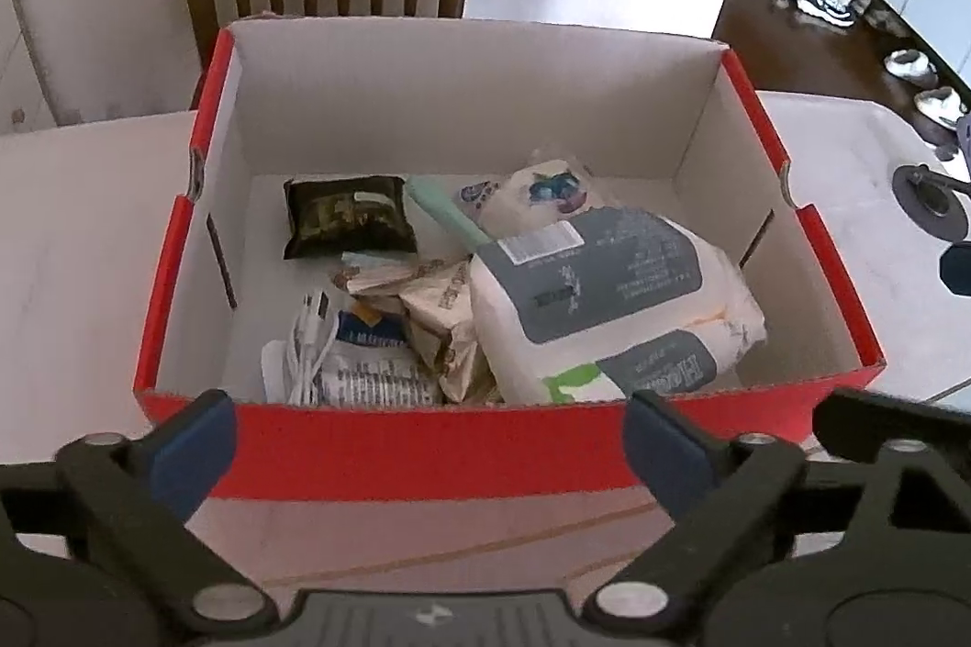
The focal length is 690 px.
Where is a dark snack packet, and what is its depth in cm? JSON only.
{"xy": [333, 214], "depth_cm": 35.4}
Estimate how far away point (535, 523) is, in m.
0.287
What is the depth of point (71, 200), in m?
0.388
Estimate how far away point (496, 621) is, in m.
0.057
